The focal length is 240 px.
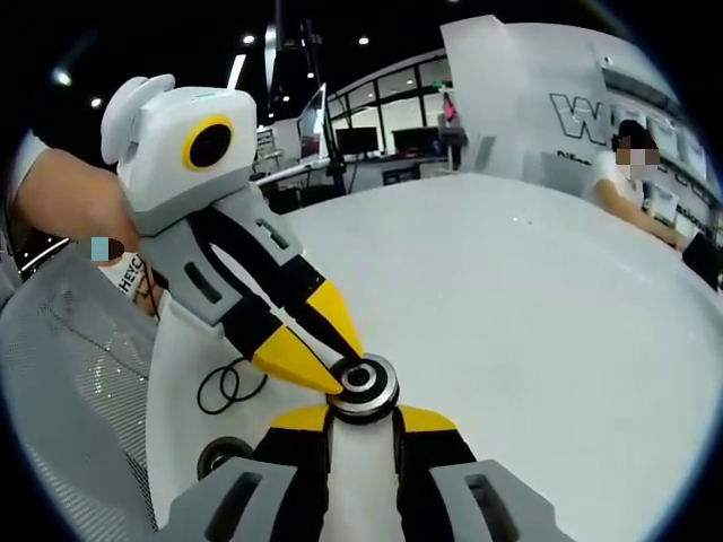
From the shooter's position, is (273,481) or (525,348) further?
(525,348)

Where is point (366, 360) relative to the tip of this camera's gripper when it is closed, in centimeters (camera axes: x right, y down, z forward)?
(-0.2, -2.0, 1.0)

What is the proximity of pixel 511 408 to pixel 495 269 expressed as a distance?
0.171 metres

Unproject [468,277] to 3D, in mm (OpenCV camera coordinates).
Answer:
(109, -12, 233)

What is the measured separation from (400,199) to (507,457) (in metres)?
0.558

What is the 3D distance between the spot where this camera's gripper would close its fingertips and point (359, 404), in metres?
0.013

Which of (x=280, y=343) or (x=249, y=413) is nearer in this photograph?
(x=280, y=343)

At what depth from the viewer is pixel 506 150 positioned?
1.653 meters

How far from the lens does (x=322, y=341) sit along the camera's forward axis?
136 mm

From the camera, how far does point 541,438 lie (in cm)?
8.8

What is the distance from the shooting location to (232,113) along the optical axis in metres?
0.067

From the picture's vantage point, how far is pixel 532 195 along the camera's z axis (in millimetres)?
552

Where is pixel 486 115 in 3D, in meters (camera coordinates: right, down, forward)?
(1.151, -1.622, 1.595)

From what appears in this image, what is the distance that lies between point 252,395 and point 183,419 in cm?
6.5

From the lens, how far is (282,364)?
100mm

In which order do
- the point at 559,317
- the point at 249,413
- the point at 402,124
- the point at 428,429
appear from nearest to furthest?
the point at 428,429
the point at 249,413
the point at 559,317
the point at 402,124

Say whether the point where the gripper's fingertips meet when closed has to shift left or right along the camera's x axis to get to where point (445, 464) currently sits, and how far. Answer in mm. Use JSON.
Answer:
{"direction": "right", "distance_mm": 23}

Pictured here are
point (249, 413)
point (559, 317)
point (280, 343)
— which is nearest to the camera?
point (280, 343)

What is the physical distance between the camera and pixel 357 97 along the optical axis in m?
3.361

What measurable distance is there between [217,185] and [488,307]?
0.701 feet

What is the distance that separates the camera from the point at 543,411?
0.333ft

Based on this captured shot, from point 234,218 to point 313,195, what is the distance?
2521 millimetres

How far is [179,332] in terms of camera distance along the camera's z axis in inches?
8.29

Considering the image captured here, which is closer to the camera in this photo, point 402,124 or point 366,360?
point 366,360

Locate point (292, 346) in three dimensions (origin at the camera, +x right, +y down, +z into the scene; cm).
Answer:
(-3.3, 2.7, 10.6)

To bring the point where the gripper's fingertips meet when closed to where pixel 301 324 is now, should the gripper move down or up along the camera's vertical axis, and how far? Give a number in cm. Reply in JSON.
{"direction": "up", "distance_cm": 4.1}

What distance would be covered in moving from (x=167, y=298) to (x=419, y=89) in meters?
3.867
